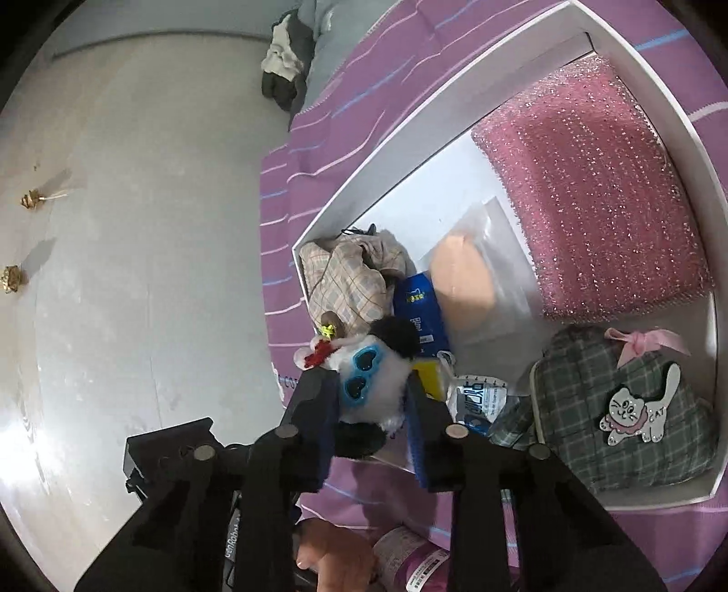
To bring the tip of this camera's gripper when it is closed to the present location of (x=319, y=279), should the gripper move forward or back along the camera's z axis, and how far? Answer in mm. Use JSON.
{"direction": "forward", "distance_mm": 60}

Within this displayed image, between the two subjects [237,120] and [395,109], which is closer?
[395,109]

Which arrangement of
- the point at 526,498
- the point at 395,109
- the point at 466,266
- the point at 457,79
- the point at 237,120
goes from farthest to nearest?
the point at 237,120 > the point at 395,109 > the point at 466,266 > the point at 457,79 > the point at 526,498

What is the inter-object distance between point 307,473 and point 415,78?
0.773 feet

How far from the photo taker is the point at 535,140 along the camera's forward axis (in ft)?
0.282

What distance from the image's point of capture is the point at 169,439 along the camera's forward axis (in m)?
0.146

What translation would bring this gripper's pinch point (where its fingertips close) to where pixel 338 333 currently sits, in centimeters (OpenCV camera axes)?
(-2.1, -1.9, 4.6)

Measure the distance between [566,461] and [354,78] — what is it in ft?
1.027

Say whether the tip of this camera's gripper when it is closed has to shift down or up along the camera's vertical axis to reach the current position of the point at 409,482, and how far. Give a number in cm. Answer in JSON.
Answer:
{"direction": "down", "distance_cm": 10.5}

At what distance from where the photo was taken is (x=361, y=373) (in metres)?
0.114

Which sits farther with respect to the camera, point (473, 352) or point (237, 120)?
point (237, 120)

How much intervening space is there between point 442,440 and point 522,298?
0.078 metres

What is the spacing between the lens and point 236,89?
491mm

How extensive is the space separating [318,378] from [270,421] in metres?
0.451

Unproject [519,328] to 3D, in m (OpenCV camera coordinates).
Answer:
(0.069, 0.010, 0.117)

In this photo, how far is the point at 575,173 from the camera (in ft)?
0.242

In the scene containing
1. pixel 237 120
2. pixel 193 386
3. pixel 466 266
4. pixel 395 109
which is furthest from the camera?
pixel 237 120

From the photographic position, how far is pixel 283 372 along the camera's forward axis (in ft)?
1.063

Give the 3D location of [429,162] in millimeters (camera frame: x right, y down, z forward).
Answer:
(35, -83, 145)

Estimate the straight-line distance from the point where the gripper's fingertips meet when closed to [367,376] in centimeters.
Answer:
1.8

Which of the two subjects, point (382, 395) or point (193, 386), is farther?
point (193, 386)

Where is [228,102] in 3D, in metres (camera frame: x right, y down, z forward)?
(-0.344, -0.492, 0.478)

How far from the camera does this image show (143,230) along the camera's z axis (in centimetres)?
37.5

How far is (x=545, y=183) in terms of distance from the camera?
0.287 ft

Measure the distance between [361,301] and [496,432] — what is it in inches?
3.89

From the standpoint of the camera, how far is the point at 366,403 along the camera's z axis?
0.358 feet

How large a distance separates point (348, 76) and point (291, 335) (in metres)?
0.289
